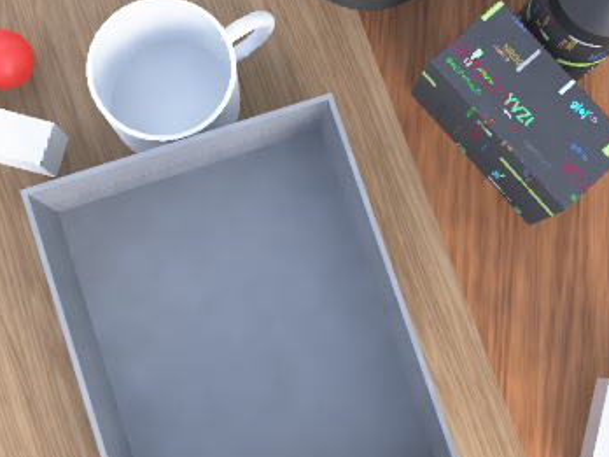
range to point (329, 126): 58.0 cm
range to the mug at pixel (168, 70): 62.7 cm
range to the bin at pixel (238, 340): 60.7 cm
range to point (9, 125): 57.7 cm
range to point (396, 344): 60.4 cm
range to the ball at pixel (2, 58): 58.8 cm
